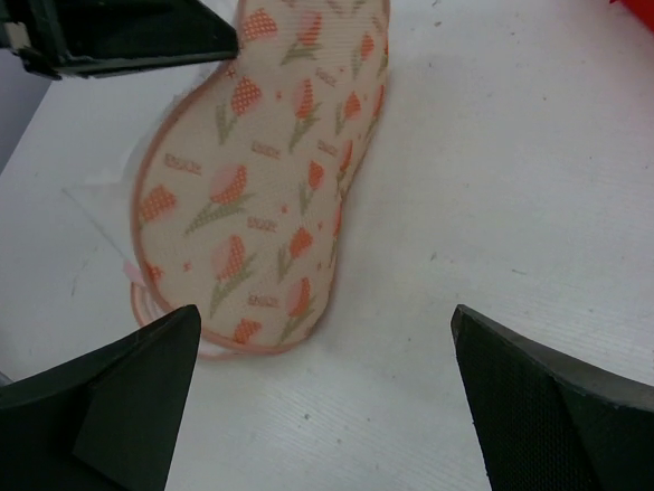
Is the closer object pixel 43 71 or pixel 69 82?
pixel 43 71

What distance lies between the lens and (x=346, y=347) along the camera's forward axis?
0.35m

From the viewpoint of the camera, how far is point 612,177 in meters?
0.32

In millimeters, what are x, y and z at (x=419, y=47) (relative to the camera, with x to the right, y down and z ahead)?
(89, -189, 422)

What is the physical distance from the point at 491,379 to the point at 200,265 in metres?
0.19

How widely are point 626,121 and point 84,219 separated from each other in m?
0.56

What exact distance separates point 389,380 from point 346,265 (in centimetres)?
10.1

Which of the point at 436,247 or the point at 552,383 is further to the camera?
the point at 436,247

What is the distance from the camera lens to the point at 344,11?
30.2 cm

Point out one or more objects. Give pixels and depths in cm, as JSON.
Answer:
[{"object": "bag", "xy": [259, 237], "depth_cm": 28.5}]

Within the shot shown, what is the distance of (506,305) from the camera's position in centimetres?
31.4

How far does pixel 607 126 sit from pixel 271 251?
268mm

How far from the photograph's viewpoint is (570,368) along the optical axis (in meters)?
0.09

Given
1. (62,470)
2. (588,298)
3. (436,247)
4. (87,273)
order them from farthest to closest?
(87,273), (436,247), (588,298), (62,470)

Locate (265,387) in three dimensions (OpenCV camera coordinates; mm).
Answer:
(-51, 118, 364)

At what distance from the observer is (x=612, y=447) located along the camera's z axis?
0.07 metres

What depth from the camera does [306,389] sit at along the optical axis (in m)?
0.35

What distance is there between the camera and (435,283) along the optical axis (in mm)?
339
